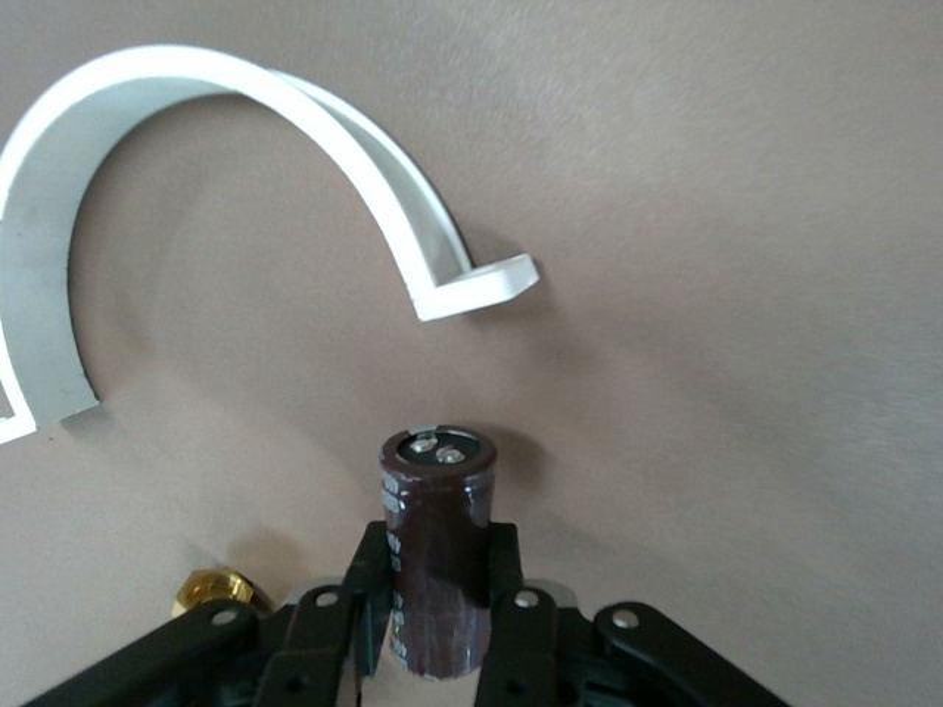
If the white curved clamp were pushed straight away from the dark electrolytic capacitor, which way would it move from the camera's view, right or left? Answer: Left.
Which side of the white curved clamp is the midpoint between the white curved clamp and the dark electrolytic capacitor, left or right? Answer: Right.
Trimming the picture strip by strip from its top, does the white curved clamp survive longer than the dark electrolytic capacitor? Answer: No.
